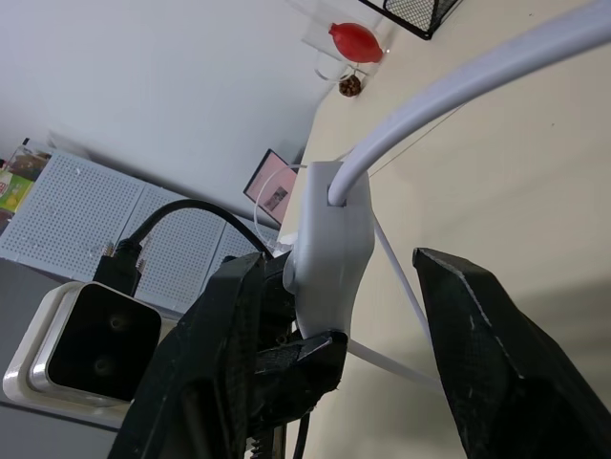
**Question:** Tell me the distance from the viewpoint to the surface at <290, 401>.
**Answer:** 11.7 centimetres

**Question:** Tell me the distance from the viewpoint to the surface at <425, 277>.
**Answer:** 8.8 centimetres

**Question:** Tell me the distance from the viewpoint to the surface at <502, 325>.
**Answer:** 6.4 centimetres

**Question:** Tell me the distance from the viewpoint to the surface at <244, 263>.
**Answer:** 8.1 centimetres

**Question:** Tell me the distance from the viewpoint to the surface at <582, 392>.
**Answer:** 6.1 centimetres

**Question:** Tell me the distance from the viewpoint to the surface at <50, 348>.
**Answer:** 13.2 centimetres

